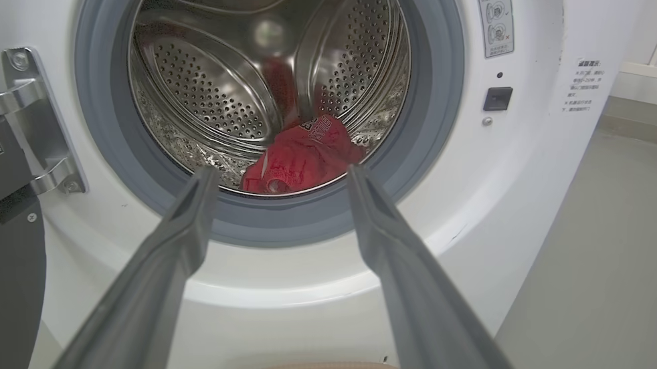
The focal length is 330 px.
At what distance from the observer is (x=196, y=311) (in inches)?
15.62

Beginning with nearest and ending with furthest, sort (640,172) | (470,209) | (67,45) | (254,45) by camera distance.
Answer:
(67,45), (470,209), (254,45), (640,172)

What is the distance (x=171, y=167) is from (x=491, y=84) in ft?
1.155

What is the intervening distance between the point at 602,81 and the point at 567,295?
58.9 cm

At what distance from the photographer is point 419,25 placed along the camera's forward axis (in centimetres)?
27.9

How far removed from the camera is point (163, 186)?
324 mm

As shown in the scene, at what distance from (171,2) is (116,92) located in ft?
1.247

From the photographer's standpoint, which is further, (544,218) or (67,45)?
(544,218)

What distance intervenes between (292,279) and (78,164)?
0.267 m

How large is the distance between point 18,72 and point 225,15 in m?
0.403

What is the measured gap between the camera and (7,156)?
22.0 cm

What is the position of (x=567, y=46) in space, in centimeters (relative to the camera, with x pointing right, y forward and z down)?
(19.5, 27.5, -11.3)

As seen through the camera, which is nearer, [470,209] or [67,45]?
[67,45]

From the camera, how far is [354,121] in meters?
0.701

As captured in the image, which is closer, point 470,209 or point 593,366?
point 470,209

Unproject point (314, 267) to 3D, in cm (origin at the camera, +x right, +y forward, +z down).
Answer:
(-1.9, 40.9, 9.9)

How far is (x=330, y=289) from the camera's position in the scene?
1.380 ft

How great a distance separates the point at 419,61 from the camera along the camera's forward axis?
1.039ft

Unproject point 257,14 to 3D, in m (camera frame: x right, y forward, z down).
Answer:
(-0.130, 0.574, -0.317)

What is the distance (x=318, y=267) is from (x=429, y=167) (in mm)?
176

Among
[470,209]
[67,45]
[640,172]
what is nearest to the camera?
[67,45]

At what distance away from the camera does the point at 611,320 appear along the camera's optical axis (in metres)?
0.687

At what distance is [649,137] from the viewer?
1318 mm
